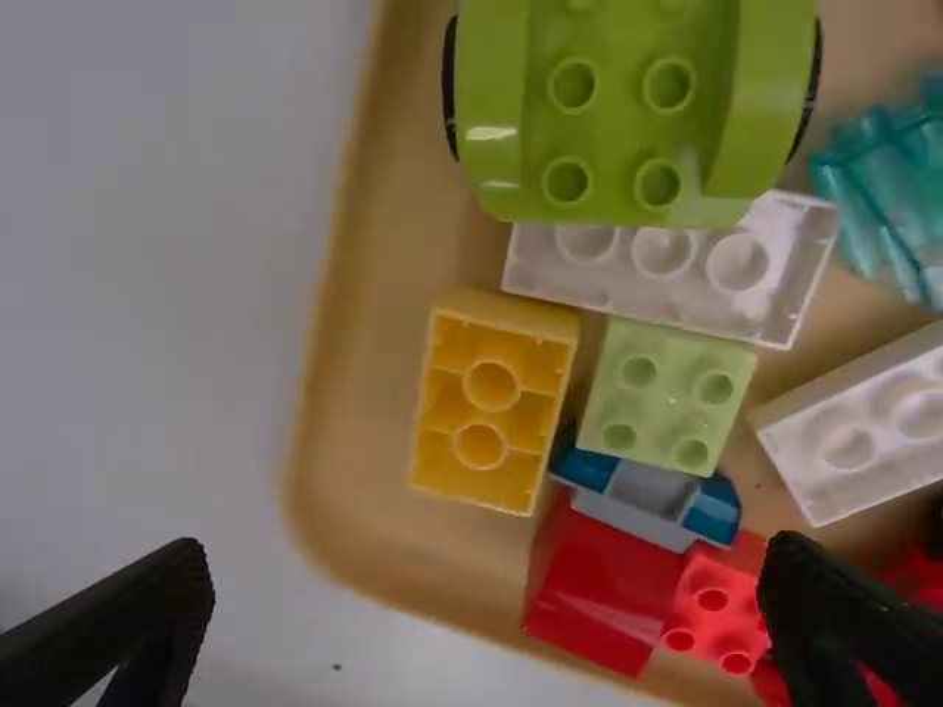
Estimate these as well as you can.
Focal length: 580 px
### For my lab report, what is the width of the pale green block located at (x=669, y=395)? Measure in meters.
around 0.035 m

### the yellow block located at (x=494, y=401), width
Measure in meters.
around 0.034 m

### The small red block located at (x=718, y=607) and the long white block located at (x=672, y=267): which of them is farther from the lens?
the small red block

